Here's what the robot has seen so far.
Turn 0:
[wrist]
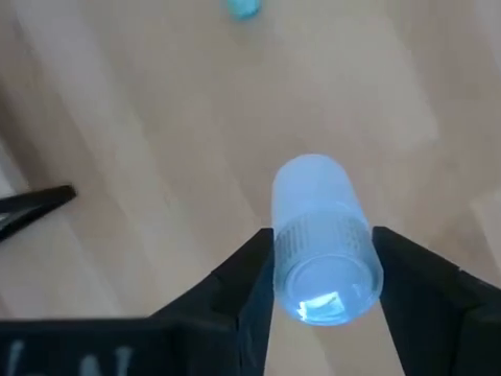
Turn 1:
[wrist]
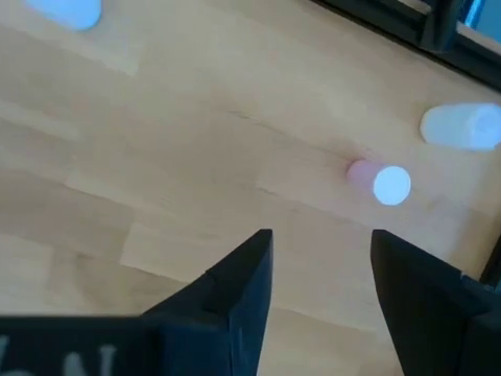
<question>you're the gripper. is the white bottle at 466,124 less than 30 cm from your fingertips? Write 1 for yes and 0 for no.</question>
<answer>1</answer>
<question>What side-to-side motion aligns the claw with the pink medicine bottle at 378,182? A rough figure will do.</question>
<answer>right 5 cm</answer>
